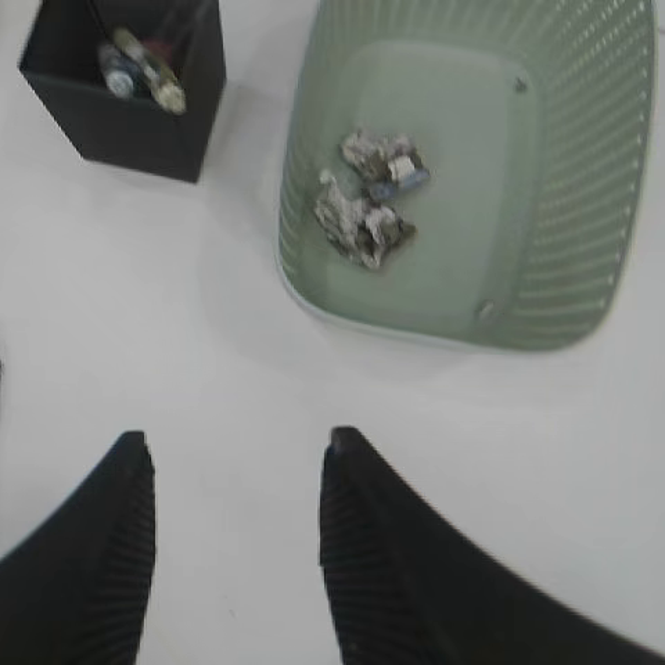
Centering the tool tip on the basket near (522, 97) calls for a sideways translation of 173 mm to the right.
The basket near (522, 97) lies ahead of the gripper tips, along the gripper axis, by 307 mm.
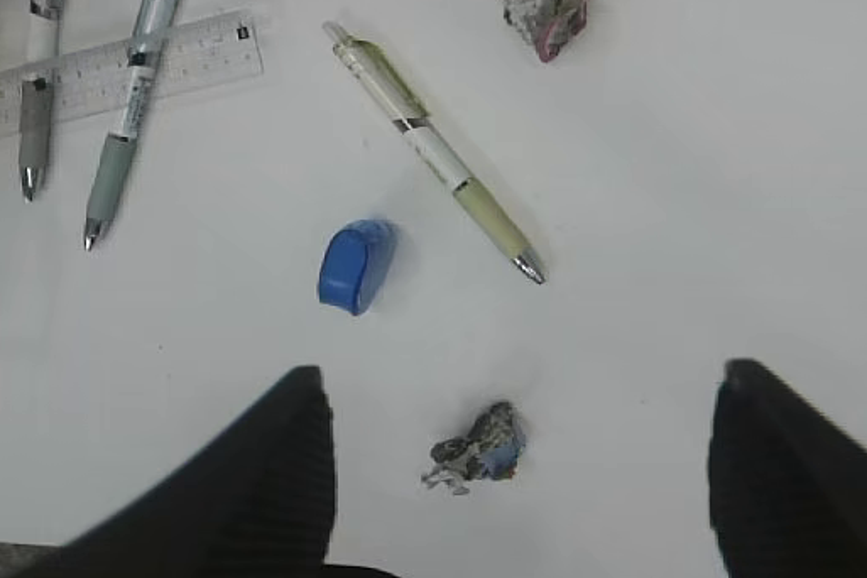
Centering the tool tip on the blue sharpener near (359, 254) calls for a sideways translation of 61 mm to the left.
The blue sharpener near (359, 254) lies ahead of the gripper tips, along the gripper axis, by 203 mm.
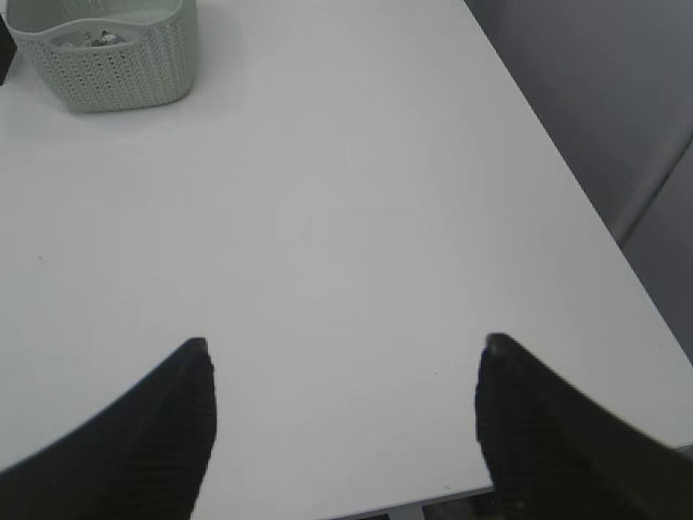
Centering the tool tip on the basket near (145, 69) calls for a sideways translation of 168 mm to the left.
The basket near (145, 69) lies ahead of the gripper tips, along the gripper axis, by 400 mm.
